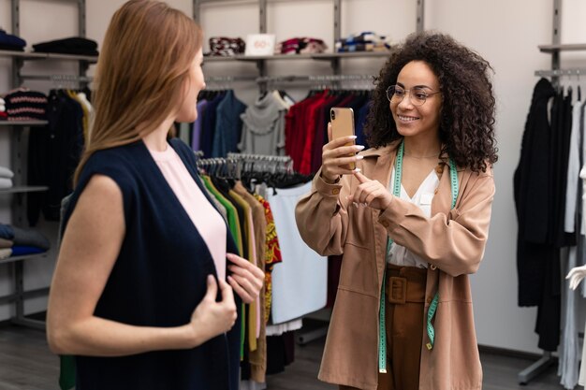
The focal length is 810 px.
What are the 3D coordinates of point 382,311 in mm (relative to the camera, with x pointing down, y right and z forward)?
(320, 244, 2227)

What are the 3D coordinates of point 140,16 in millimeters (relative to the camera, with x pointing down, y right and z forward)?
(-316, -269, 1439)

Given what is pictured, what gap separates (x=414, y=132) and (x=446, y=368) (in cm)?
65

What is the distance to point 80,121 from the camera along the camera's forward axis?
5992 millimetres

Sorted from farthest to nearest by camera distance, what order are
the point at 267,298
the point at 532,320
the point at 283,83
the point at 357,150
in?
the point at 283,83, the point at 532,320, the point at 267,298, the point at 357,150

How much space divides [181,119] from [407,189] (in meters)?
0.92

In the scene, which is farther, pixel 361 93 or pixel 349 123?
pixel 361 93

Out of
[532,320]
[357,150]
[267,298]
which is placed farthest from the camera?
[532,320]

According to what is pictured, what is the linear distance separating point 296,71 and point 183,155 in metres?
4.70

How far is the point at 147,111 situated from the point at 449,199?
3.49 feet

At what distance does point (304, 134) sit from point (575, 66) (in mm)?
1828

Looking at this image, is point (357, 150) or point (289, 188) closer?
point (357, 150)

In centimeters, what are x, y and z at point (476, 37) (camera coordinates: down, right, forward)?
(-104, 121, 539)

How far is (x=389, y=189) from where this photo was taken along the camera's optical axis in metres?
2.30

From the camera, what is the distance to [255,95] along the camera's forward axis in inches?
253

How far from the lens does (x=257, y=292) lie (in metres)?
1.65

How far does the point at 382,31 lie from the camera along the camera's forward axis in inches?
229

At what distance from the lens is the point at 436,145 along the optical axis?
234 centimetres

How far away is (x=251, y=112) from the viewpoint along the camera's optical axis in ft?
19.7

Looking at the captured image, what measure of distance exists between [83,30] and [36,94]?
1.01m

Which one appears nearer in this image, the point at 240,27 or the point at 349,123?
the point at 349,123

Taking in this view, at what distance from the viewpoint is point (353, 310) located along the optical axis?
7.42 feet

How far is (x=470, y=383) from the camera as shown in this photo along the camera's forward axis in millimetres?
2230
